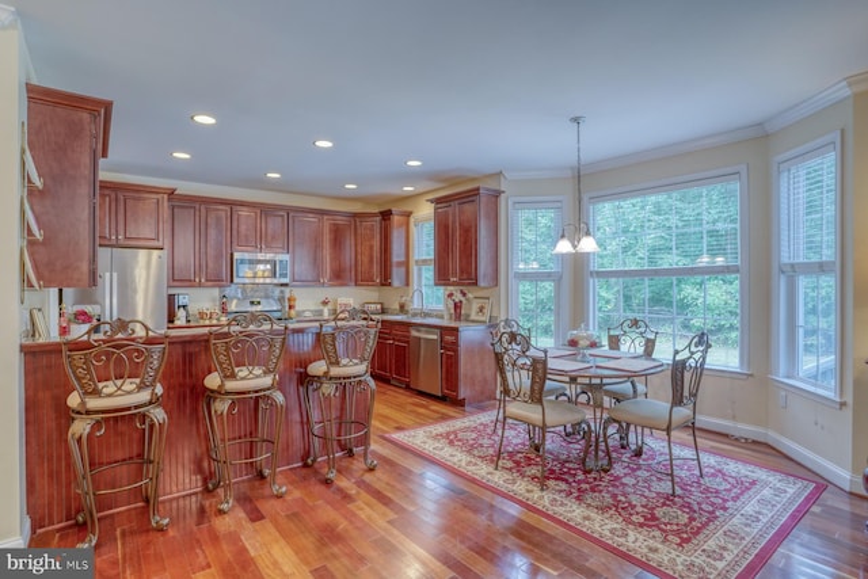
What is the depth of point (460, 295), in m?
5.996
